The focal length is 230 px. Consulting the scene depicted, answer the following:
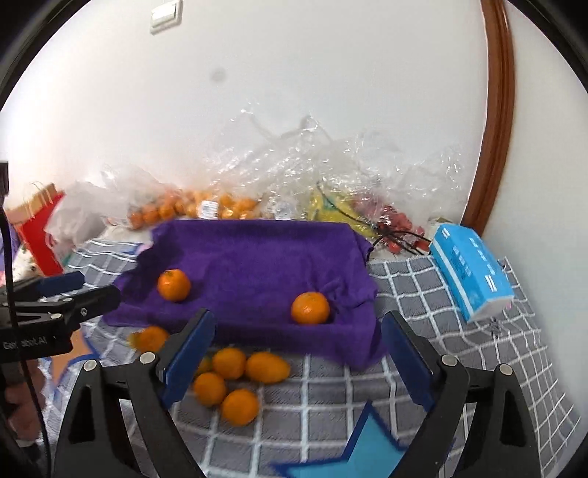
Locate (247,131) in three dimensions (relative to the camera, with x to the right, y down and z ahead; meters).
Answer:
(-0.092, -0.215, 0.365)

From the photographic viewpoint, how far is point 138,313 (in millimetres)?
218

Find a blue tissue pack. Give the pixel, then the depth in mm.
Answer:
(470, 272), 244 mm

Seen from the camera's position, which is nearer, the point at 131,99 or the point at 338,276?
the point at 338,276

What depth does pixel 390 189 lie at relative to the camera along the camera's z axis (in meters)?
0.366

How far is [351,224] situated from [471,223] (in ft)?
1.278

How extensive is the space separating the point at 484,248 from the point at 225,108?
1.819ft

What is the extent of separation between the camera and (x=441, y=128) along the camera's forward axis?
0.387m

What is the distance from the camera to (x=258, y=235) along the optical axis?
1.251 feet

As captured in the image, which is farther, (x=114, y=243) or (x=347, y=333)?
(x=114, y=243)

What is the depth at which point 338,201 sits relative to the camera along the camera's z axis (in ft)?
1.289

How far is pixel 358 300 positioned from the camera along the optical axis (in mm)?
254

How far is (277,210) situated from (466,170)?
0.487 meters

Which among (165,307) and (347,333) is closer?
(347,333)

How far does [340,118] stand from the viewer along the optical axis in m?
0.405

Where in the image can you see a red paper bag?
(37, 235)

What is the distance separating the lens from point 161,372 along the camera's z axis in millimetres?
60

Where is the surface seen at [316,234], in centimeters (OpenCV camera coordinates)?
(3.0, -2.6, 37.4)

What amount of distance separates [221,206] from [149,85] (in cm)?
37.4

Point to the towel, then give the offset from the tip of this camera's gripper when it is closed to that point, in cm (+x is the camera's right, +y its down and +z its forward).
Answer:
(257, 257), offset (-6.6, -2.5, 22.3)
